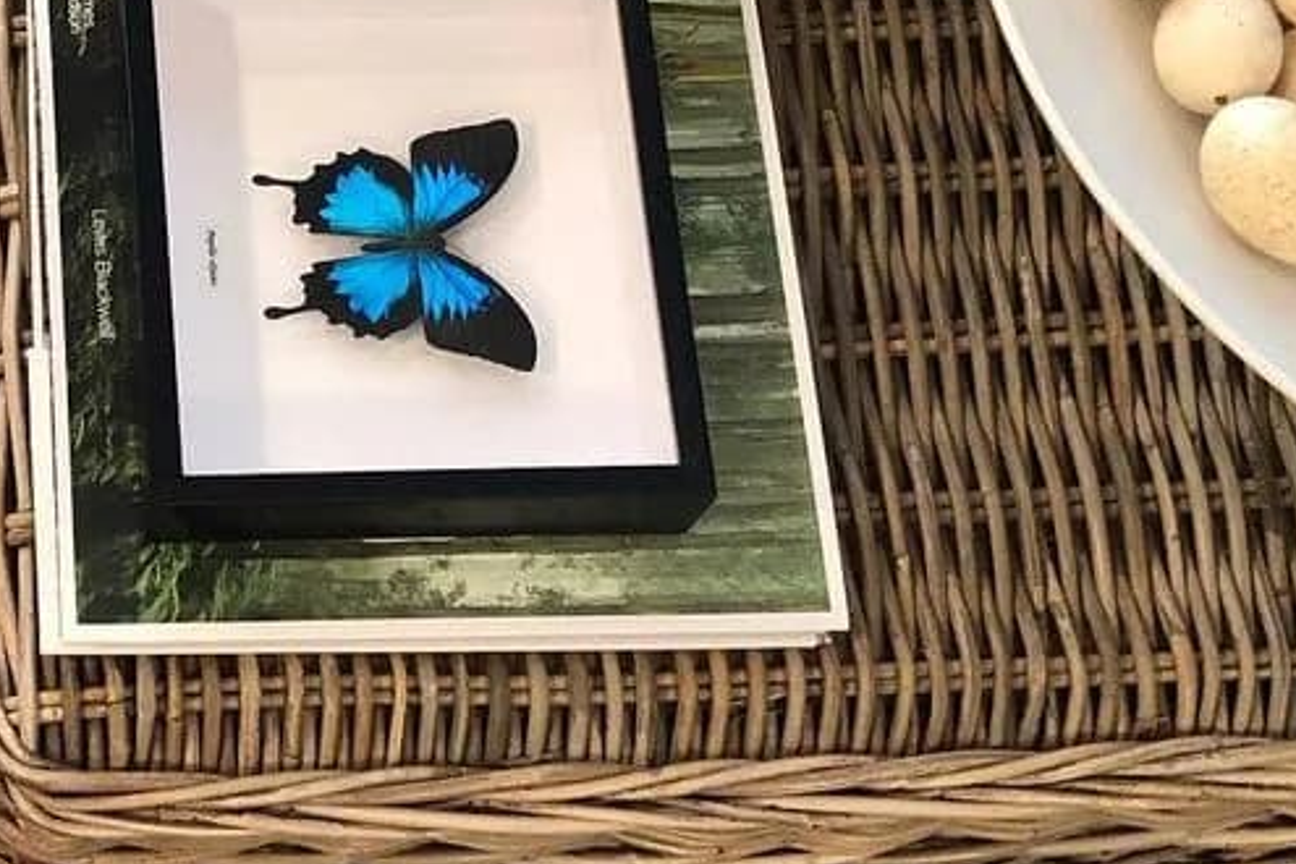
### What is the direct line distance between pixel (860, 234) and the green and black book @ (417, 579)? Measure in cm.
22 cm

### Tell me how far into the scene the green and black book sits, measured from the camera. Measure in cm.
150 cm

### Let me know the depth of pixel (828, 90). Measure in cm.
159 cm

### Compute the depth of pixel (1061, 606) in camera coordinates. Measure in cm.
151 cm

